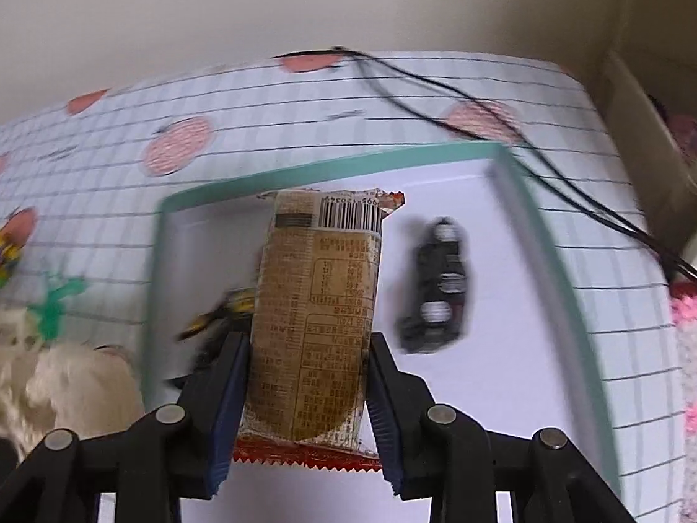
Could you tell me whether the snack pack would fit into a gap 0.6 inches wide? Yes or no?
No.
Locate the tray and estimate the distance from the camera (inches).
column 542, row 234, 7.3 inches
